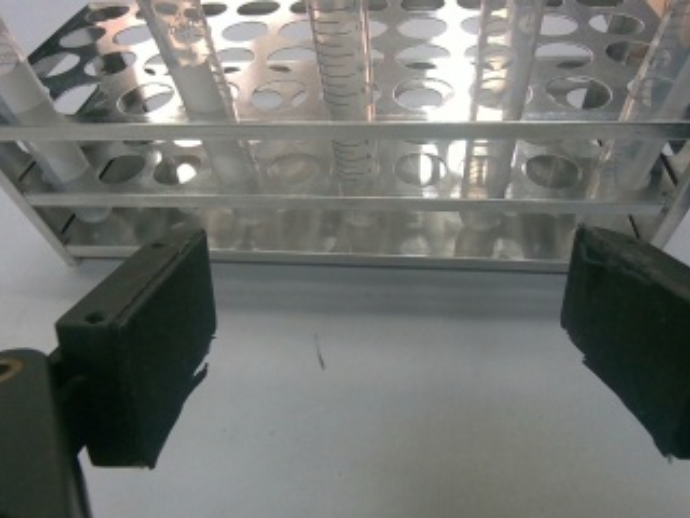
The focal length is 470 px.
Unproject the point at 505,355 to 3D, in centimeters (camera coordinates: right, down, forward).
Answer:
(5.8, 3.4, 16.6)

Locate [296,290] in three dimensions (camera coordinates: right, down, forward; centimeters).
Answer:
(-2.0, 1.3, 19.4)

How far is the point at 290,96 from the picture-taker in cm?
15.0

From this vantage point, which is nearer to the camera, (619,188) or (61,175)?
(619,188)

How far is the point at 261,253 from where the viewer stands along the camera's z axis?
194 mm

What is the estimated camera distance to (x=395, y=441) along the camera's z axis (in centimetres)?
15.1

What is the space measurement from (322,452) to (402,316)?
0.191 ft

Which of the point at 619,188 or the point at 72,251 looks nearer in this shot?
the point at 619,188

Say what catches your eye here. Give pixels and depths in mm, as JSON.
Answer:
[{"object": "metal rack", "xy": [330, 130], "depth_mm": 144}]

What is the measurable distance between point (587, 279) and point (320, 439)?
0.100 metres

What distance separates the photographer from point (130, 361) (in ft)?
0.226

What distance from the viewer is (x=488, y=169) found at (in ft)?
0.489

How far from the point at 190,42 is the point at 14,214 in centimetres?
16.7

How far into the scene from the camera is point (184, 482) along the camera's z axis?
0.148 meters

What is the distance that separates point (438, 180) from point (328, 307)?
0.066 meters

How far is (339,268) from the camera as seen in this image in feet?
0.653

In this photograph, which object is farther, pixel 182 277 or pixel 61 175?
pixel 61 175

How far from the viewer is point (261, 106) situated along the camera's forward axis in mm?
152
